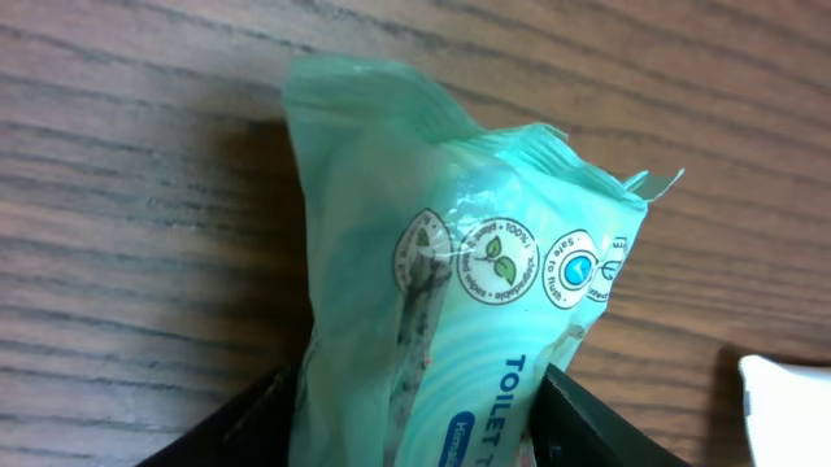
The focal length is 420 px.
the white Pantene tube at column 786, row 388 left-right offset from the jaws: 125 mm right
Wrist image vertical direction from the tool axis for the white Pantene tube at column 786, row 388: down
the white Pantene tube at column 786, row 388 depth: 140 mm
